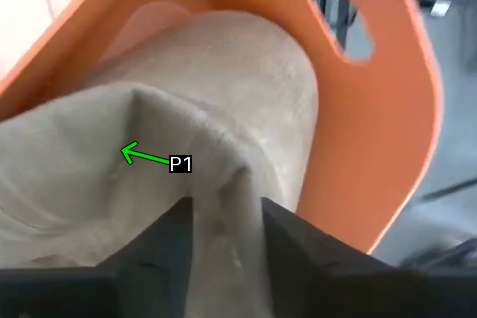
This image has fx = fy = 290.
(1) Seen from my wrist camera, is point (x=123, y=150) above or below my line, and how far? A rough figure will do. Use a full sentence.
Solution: Measured in the wrist cam image, point (x=123, y=150)'s vertical distance from the end effector's aim line is 23 mm up.
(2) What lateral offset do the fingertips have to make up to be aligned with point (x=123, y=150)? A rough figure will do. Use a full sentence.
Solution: Measured sideways from the fingers, the position of point (x=123, y=150) is 38 mm to the left.
